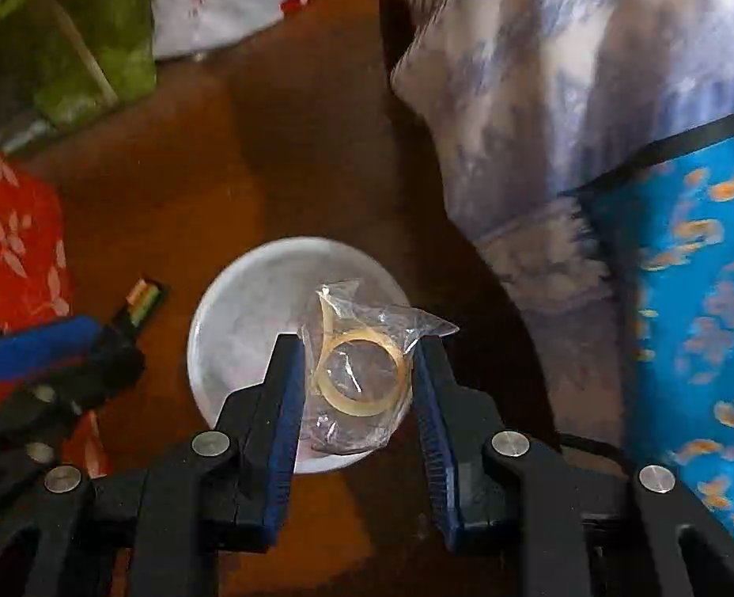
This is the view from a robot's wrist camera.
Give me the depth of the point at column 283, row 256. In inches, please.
15.7 inches

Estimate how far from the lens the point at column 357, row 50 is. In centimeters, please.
66.9 centimeters

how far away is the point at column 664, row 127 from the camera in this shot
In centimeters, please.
13.3 centimeters

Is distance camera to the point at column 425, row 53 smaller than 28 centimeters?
Yes

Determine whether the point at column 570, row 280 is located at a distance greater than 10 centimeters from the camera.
Yes

